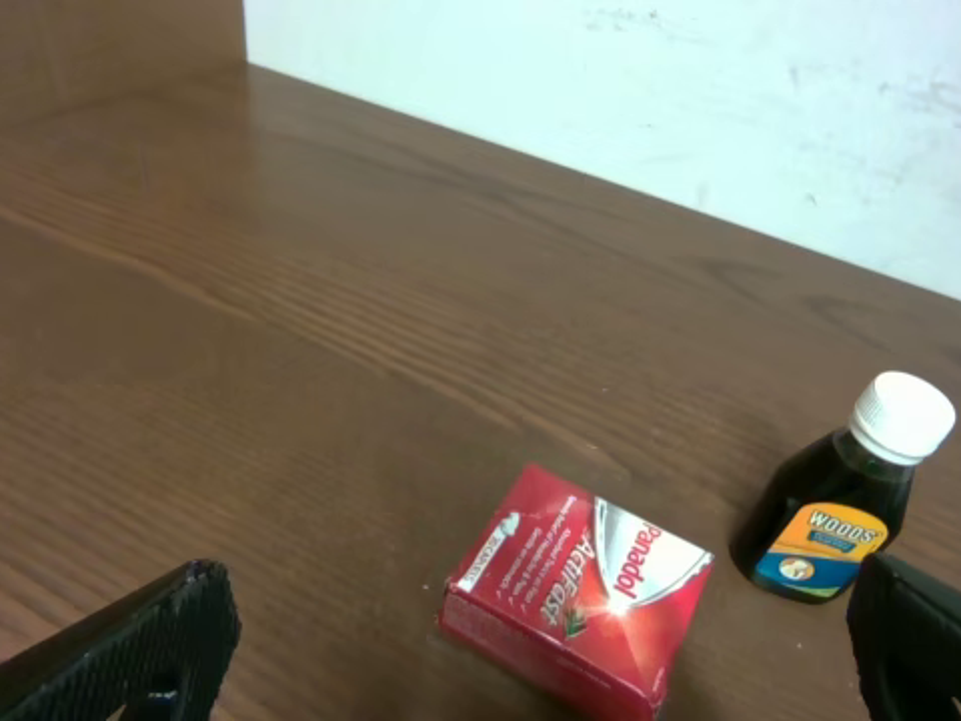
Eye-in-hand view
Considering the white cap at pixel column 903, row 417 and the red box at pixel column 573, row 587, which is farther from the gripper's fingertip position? white cap
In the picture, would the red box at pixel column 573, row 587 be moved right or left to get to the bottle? right
